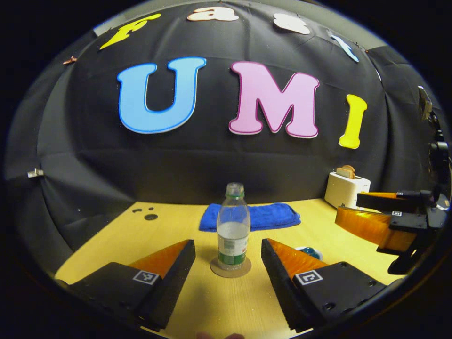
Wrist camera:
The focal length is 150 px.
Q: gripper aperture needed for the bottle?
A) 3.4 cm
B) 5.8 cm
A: B) 5.8 cm
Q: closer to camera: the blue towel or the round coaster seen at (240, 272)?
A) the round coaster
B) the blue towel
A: A) the round coaster
